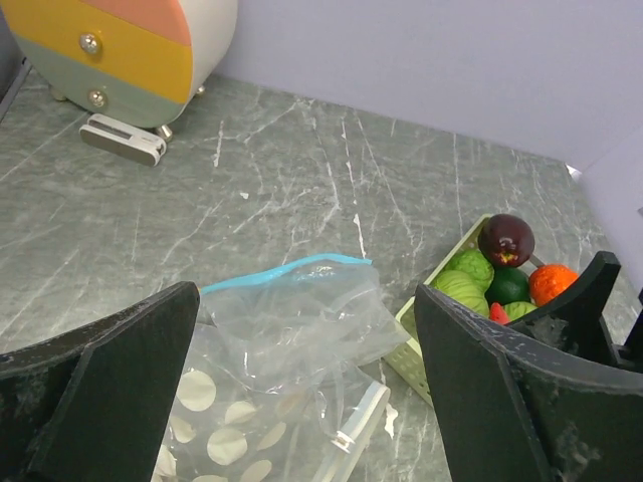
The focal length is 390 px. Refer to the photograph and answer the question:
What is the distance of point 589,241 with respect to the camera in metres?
0.814

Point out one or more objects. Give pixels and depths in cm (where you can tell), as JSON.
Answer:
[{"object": "pale yellow-green plastic basket", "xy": [414, 346]}, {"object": "small toy food", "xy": [472, 282], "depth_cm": 50.0}]

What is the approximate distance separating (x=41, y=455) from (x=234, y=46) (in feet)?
2.326

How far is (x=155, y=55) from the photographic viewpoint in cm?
45.5

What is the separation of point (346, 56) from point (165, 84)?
13.65 inches

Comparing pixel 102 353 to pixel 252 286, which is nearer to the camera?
pixel 102 353

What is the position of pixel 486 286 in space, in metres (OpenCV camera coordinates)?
(0.235, 0.061, 0.554)

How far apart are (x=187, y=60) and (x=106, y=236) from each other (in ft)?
0.756

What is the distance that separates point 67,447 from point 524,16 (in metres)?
0.812

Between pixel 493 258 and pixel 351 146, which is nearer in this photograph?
pixel 493 258

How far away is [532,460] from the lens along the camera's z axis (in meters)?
0.074

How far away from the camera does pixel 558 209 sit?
0.840 m

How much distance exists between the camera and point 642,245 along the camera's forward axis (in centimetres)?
82.4

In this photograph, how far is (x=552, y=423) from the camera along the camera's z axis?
70mm

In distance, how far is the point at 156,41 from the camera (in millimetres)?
442

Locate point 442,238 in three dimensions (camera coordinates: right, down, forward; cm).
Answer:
(20.7, -0.9, 66.8)

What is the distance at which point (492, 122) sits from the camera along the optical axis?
0.847 m

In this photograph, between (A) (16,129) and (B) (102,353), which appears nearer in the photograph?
(B) (102,353)
